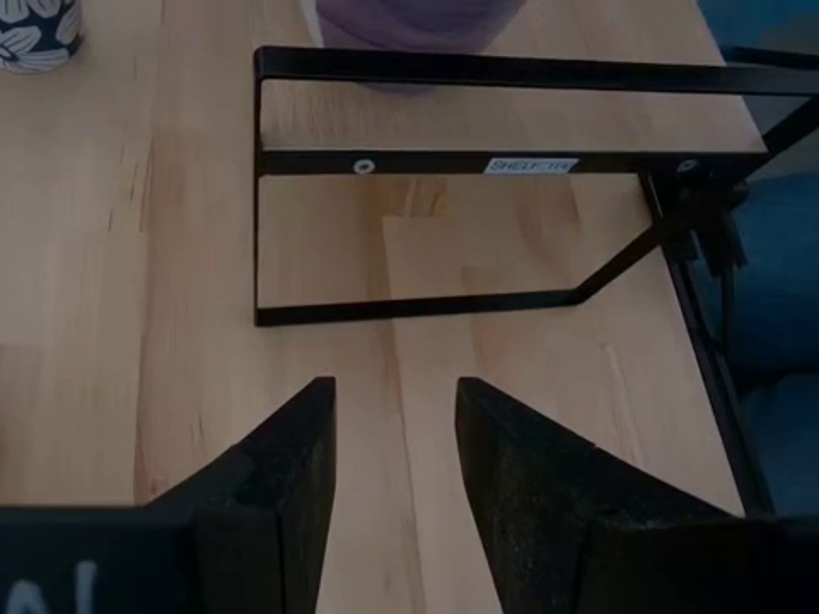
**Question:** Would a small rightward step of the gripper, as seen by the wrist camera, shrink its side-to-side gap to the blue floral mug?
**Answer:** no

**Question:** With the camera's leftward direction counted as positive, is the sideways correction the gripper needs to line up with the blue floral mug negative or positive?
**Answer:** positive

